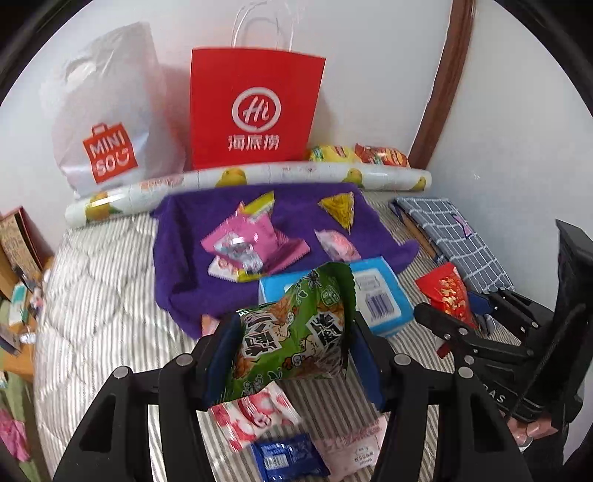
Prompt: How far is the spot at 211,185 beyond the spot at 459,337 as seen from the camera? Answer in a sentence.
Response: It's 22.5 cm farther away.

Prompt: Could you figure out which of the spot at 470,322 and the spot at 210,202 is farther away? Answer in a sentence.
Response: The spot at 210,202 lies farther out.

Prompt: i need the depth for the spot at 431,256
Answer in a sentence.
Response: The depth is 38.5 cm.

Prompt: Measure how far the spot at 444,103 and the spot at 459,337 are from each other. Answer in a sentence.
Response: It comes to 75.4 cm.

